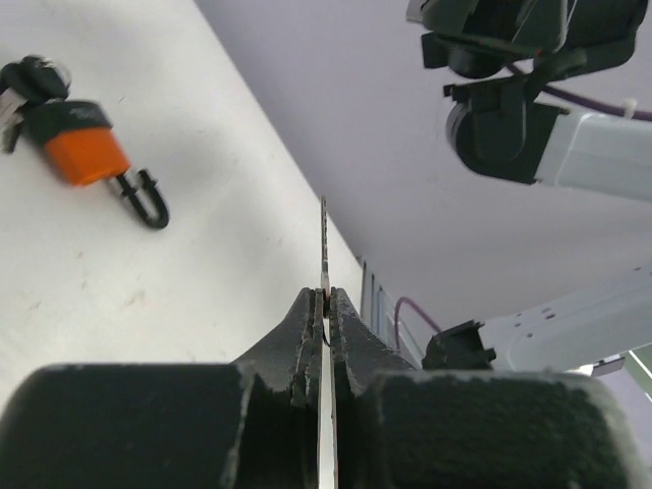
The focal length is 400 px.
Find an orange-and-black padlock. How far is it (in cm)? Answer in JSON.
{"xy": [71, 129], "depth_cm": 20.6}
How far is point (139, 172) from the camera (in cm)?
26.4
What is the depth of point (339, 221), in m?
0.67
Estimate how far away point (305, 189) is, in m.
0.57
